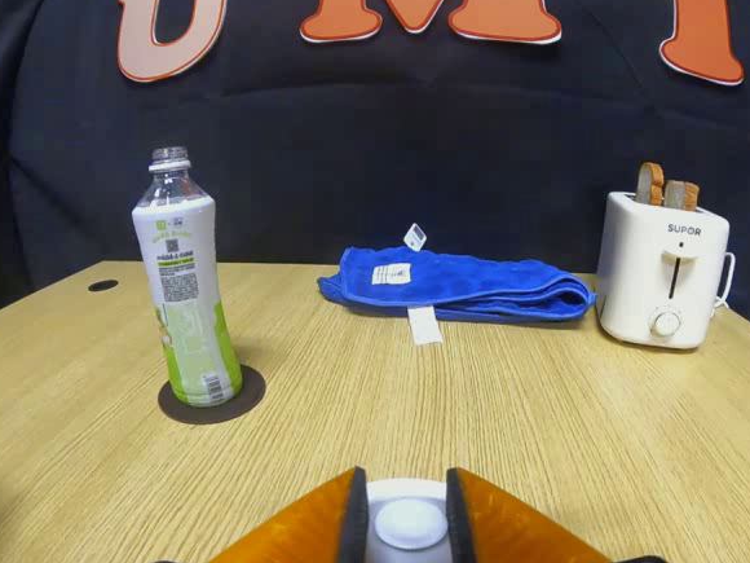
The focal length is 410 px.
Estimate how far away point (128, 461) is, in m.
0.231
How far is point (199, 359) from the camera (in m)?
0.286
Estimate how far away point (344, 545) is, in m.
0.092
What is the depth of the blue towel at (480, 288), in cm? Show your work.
True size ~ 32.7 cm
Opposite edges: (337, 273), (593, 301)
Size in the image = sqrt((593 - 337)**2 + (301 - 273)**2) = 258 px
Depth = focal length * true size / size in the image = 410 * 32.7 / 258 = 52.0 cm
